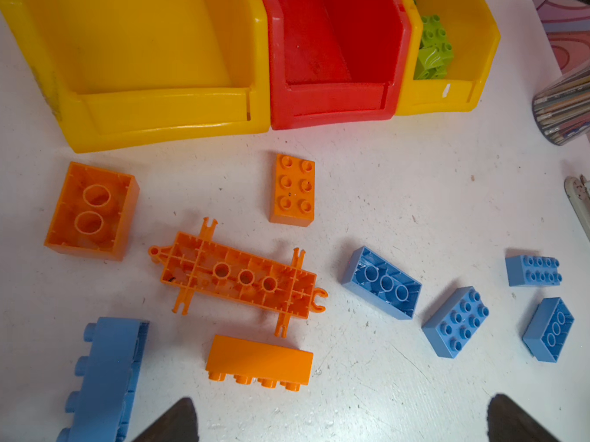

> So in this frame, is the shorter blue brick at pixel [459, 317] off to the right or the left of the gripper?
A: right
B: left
A
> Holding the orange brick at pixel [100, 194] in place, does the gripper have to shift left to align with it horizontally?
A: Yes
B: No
A
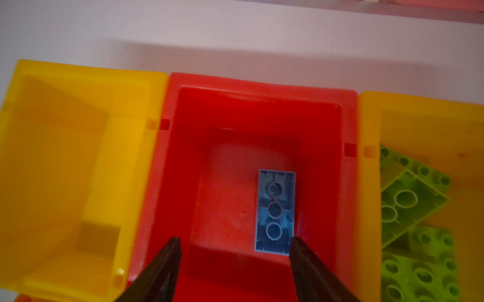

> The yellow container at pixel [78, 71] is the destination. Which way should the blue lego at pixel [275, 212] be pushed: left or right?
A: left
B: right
A
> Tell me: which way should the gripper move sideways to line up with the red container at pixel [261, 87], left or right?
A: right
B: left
A
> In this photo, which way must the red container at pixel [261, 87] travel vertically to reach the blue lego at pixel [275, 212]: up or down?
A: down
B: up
A
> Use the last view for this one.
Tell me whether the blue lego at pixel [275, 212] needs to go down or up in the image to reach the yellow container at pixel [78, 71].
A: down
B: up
B
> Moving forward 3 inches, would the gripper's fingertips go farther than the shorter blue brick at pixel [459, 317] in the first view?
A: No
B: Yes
A
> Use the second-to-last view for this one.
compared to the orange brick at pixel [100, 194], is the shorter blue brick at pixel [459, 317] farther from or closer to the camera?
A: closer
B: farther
B
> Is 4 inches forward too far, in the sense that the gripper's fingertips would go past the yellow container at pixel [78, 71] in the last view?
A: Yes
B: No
A
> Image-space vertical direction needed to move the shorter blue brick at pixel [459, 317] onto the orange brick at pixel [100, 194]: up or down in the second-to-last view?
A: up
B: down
A
